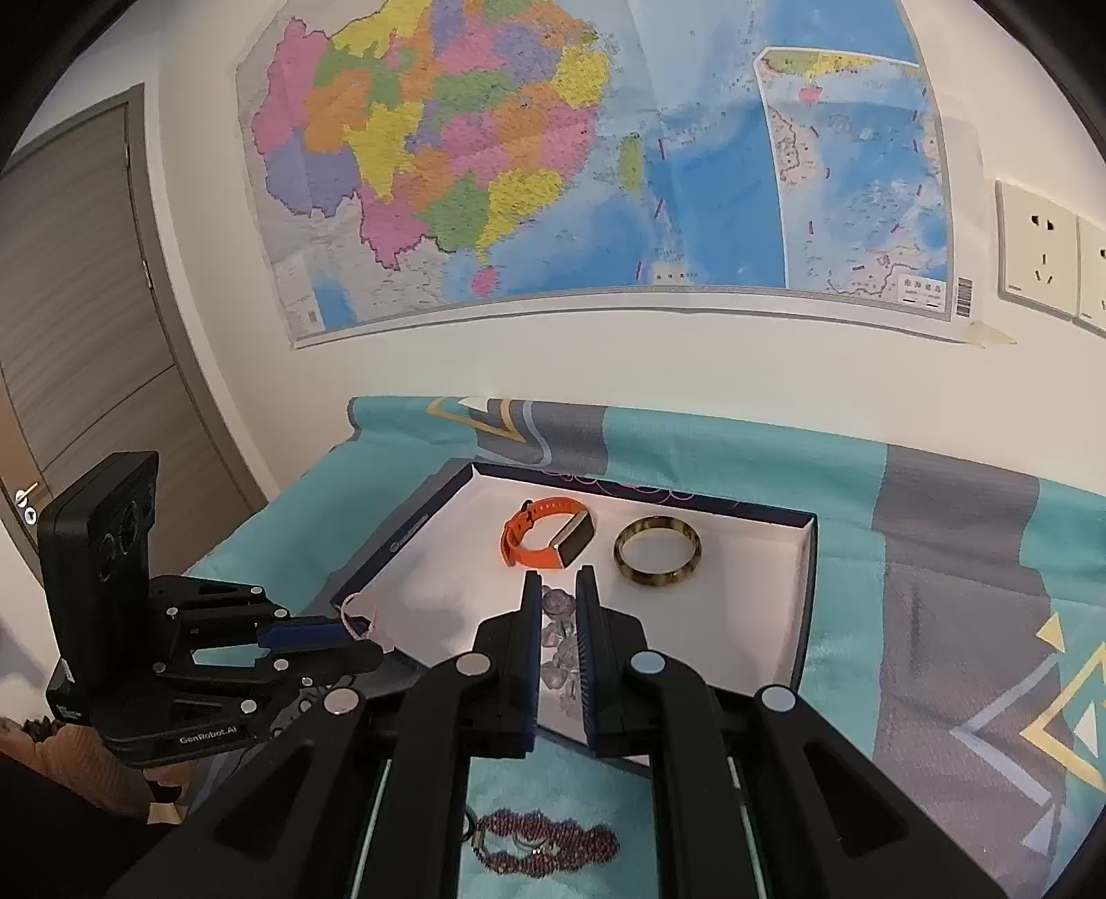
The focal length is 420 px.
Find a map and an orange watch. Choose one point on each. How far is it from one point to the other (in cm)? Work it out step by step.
Map: at (474, 157), depth ≈ 30.0 cm
Orange watch: at (570, 541), depth ≈ 29.4 cm
Gap across the image ≈ 34.7 cm
Depth gap = 30.0 - 29.4 = 0.6 cm
Total distance = √(gap across the image² + depth gap²) = √(34.7² + 0.6²) = 34.7 cm
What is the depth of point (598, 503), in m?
0.334
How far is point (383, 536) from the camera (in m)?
0.370
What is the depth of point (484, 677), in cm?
7.4
